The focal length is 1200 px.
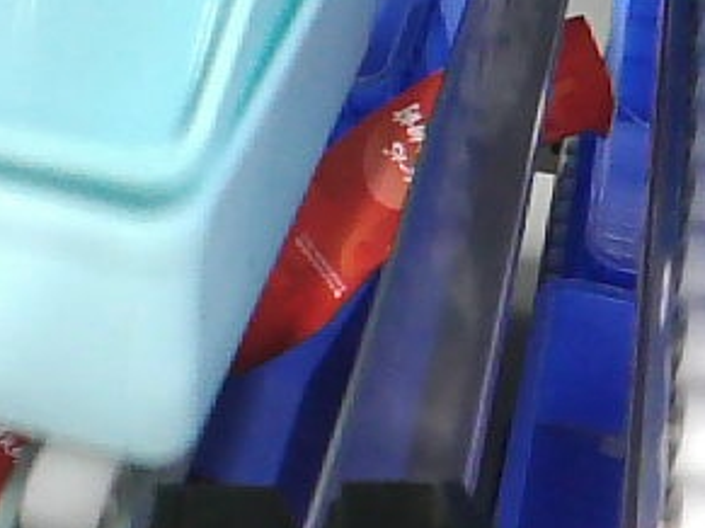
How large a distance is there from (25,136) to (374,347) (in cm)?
13.9

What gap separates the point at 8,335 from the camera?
0.29 metres

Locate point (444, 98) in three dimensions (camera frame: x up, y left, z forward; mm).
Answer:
(58, -32, 419)

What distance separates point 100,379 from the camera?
29.9 centimetres

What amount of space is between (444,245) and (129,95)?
0.11 m

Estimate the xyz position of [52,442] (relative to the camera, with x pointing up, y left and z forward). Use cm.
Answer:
(-4.9, 8.3, 32.9)

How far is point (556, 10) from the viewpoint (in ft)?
1.48

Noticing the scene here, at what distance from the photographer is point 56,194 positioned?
25.5 cm

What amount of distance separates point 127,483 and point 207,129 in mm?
120

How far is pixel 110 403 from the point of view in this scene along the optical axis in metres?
0.31

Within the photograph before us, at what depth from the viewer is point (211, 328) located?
0.974 feet

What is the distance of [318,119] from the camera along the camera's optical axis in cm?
37.6

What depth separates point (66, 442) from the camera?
326 millimetres

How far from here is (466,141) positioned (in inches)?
15.85

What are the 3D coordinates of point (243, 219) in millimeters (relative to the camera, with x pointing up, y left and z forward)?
(11, 27, 294)

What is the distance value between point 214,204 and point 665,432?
18.1 centimetres
